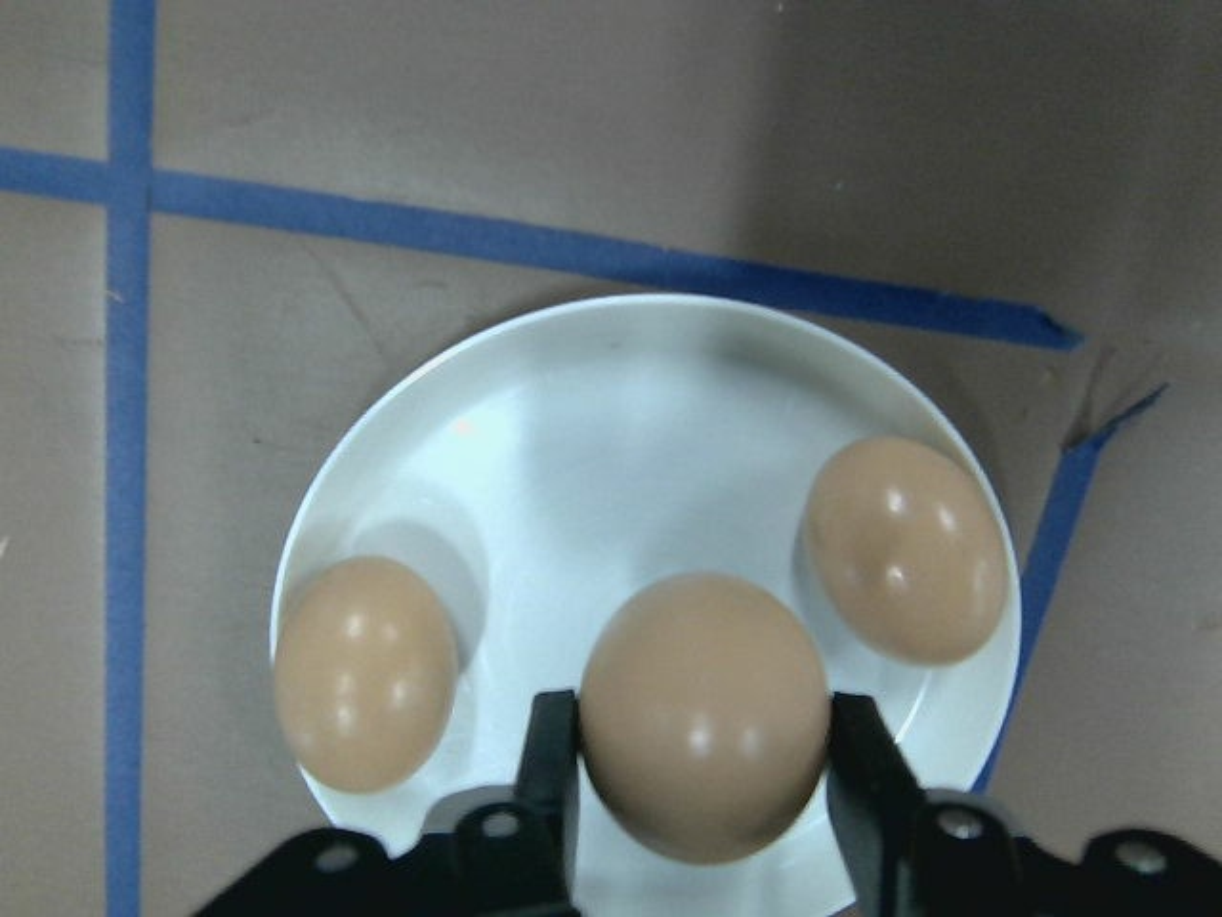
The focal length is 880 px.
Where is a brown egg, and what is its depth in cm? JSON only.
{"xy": [707, 711], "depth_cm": 13.0}
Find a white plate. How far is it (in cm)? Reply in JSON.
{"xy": [600, 447], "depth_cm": 21.4}
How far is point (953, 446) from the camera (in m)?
0.20
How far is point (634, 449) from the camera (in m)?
0.21
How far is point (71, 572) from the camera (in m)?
0.23
